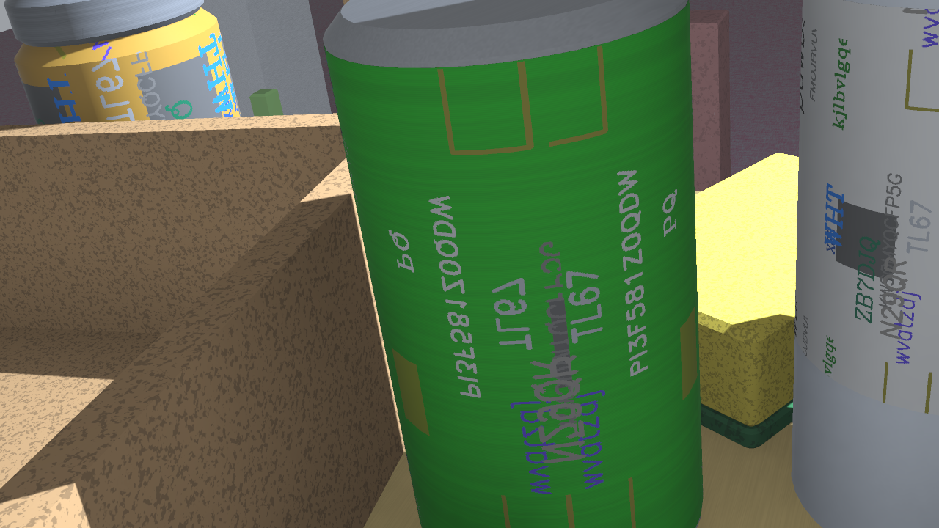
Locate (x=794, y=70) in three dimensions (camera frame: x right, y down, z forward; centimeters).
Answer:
(96.6, -57.6, 283.4)

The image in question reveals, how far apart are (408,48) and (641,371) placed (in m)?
0.073

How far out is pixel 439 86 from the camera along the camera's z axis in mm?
148

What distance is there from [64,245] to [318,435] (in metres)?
0.158

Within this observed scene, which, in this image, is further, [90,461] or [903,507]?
[903,507]

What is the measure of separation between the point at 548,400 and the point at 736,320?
0.074 m

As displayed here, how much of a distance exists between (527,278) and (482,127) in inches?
1.09

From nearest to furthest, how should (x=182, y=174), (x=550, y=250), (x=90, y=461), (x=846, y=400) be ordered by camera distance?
1. (x=90, y=461)
2. (x=550, y=250)
3. (x=846, y=400)
4. (x=182, y=174)

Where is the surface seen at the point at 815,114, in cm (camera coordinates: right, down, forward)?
(6.3, -2.7, 17.5)

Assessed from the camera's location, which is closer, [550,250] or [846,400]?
[550,250]

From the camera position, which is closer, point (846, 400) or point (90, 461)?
point (90, 461)

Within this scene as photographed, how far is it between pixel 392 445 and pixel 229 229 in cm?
9.3

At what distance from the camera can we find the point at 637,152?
15.8 centimetres

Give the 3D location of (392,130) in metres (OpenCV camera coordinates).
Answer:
(-0.013, -0.022, 0.157)

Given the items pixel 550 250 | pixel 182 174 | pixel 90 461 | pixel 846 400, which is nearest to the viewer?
pixel 90 461

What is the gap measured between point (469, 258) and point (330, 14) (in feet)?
14.908

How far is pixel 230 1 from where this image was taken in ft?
6.209

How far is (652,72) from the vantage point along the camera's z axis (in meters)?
0.155

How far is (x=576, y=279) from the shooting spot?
162mm

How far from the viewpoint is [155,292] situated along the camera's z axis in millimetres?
317

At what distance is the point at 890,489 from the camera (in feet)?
0.623

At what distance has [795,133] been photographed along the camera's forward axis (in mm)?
2385

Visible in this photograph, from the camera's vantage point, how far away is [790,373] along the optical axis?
9.23 inches
